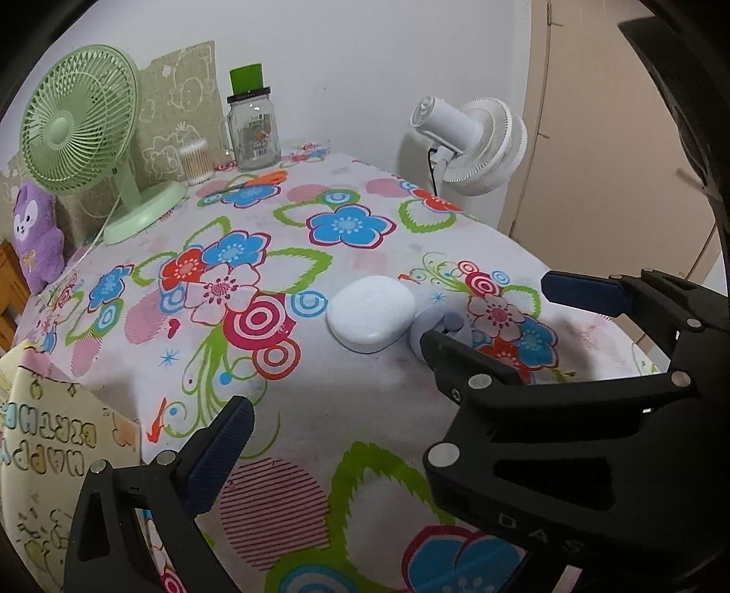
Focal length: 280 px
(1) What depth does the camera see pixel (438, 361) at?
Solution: About 10.2 cm.
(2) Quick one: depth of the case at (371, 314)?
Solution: About 16.2 cm.
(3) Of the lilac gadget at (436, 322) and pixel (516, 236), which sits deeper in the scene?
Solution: Pixel (516, 236).
